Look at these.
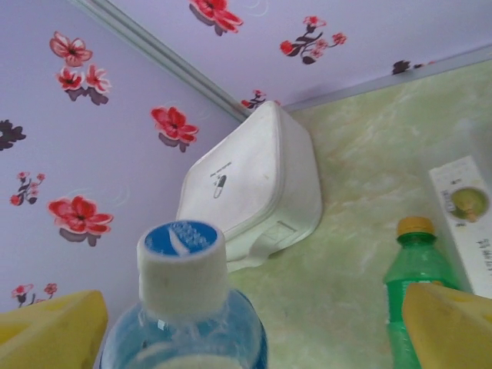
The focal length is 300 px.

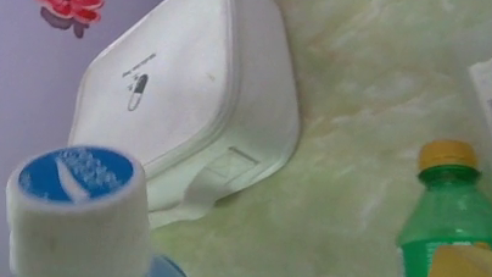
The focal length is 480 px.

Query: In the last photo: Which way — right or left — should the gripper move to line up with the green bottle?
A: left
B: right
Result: B
